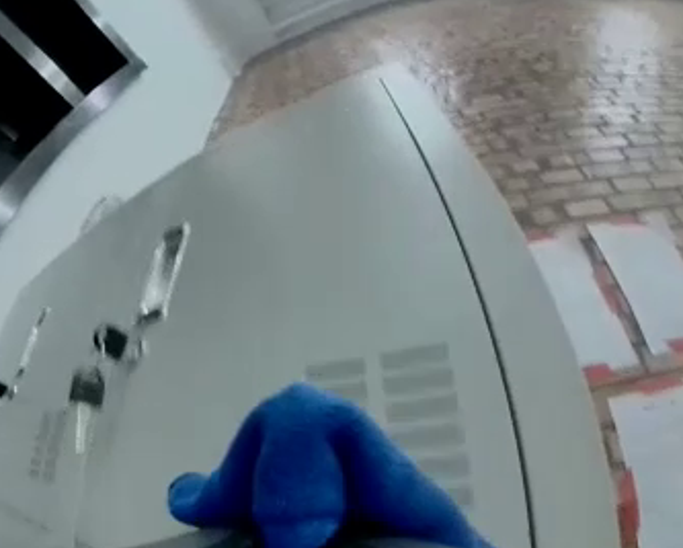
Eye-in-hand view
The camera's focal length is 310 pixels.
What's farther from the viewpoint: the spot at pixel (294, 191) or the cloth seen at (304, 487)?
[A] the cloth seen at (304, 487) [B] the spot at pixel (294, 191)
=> B
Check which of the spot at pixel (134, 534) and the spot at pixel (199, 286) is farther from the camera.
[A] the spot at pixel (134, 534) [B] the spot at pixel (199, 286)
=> B
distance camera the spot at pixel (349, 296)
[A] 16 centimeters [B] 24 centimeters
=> A
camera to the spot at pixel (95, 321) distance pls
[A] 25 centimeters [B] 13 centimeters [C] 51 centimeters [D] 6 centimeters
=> A
